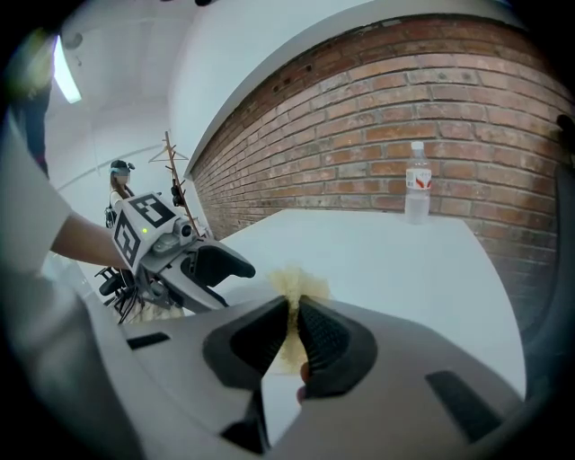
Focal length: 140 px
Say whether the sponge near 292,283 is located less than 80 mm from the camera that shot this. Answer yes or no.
no
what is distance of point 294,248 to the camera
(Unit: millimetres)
about 359 mm
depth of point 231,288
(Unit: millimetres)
about 250 mm
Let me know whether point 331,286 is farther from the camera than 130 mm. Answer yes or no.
yes
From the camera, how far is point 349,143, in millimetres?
about 413 mm
